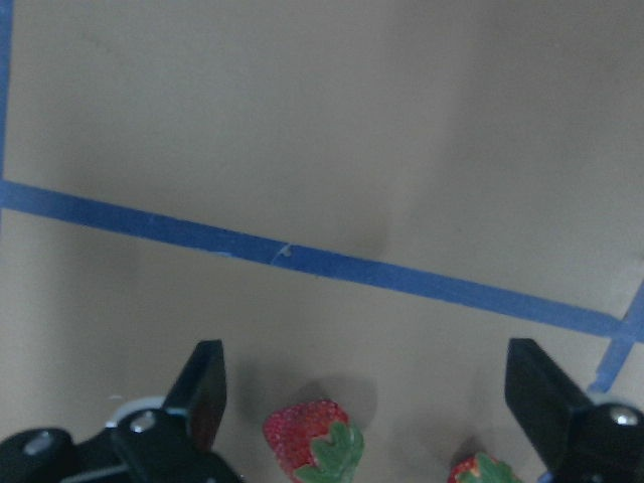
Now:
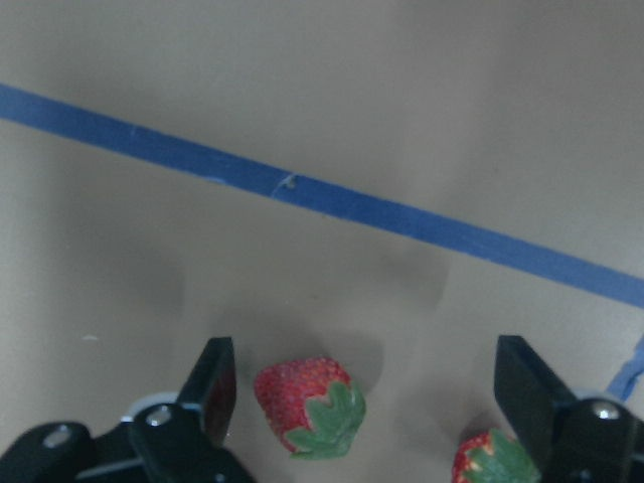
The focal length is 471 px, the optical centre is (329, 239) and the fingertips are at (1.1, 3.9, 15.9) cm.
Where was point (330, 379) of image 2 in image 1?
[330, 419]
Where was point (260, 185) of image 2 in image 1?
[261, 255]
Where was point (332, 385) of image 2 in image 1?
[333, 425]
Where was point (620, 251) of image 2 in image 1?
[572, 288]
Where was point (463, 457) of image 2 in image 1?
[454, 480]
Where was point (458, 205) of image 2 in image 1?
[431, 260]
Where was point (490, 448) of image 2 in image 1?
[477, 471]
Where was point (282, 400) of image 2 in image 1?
[289, 442]
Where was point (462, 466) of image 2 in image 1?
out of view
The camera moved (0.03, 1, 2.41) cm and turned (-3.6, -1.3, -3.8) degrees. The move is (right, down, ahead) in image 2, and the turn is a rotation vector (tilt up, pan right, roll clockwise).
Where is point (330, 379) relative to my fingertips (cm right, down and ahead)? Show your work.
Same point in image 1: (330, 419)
Lens distortion: small
Corrected for the turn = (330, 419) rotated by (3.6, 1.3, 3.8) degrees = (330, 386)
Shift in y = 386 - 379 = 7 px, too small to triangulate
Estimated depth ≈ 14.7 cm
Right of the camera = (x - centre x) × depth / focal length = (330 - 329) × 14.7 / 471 = 0.0 cm
Down from the camera = (y - centre y) × depth / focal length = (379 - 239) × 14.7 / 471 = 4.4 cm
Offset = (right, down, depth) - fingertips = (0.0, 4.4, 14.7) - (1.1, 3.9, 15.9) = (-1.1, 0.5, -1.2) cm
Between the fingers? yes
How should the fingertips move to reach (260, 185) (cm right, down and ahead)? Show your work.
Same point in image 1: (261, 255)
Lens distortion: small
Corrected for the turn = (261, 255) rotated by (3.6, 1.3, 3.8) degrees = (272, 221)
Shift in y = 221 - 185 = 36 px
Pixels from centre = 221 - 239 = -18 px
Depth = (focal length × move down - pixels from centre × move ahead) / shift = (471 × 1 - (-18) × 2.41) / 36 = (471 - (-43.38)) / 36 = 514.38 / 36 = 14.3 cm
Right of the camera = (x - centre x) × depth / focal length = (260 - 329) × 14.3 / 471 = -2.1 cm
Down from the camera = (y - centre y) × depth / focal length = (185 - 239) × 14.3 / 471 = -1.6 cm
Offset = (right, down, depth) - fingertips = (-2.1, -1.6, 14.3) - (1.1, 3.9, 15.9) = (-3.2, -5.5, -1.6) cm
Between the fingers? no
